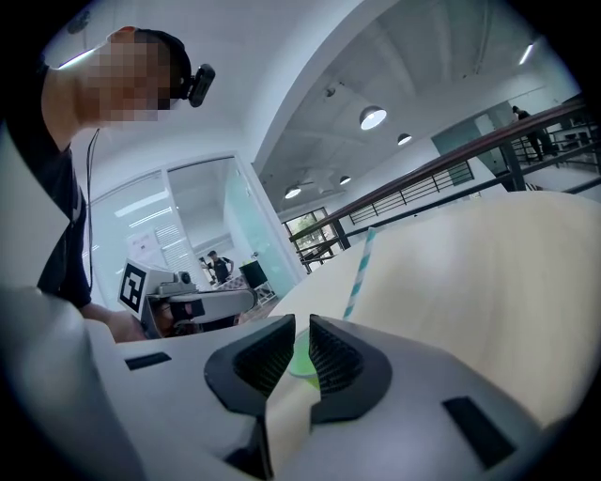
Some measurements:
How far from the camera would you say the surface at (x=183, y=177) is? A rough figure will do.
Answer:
around 1.38m
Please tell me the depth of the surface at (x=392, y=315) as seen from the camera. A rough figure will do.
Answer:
around 0.21m
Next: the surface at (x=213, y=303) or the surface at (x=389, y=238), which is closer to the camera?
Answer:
the surface at (x=213, y=303)
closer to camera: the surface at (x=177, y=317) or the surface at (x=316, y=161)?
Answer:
the surface at (x=177, y=317)
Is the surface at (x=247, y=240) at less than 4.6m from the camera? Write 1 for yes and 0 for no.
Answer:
1
